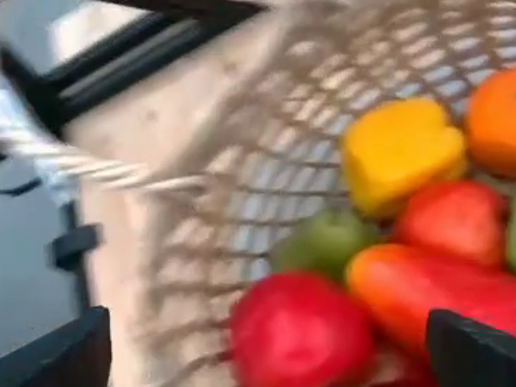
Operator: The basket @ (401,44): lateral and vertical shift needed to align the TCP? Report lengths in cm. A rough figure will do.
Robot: 10 centimeters to the right, 8 centimeters up.
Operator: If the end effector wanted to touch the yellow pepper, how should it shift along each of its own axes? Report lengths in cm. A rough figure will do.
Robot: 10 centimeters to the right, 1 centimeter up, 21 centimeters forward.
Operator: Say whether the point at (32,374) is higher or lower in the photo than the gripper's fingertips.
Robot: The point at (32,374) is lower in the photo.
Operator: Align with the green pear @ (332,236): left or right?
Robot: Right.
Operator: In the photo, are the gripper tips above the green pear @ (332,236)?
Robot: No.
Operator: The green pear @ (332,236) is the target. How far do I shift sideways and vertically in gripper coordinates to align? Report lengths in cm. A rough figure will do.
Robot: To line the gripper up with the green pear @ (332,236) in its own frame, it should move 5 centimeters to the right and 3 centimeters down.
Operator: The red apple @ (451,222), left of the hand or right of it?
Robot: Right.
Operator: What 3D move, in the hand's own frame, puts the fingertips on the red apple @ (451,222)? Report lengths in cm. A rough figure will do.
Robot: The TCP reaches the red apple @ (451,222) after a tool-frame translation of 11 centimeters to the right, 2 centimeters down and 15 centimeters forward.
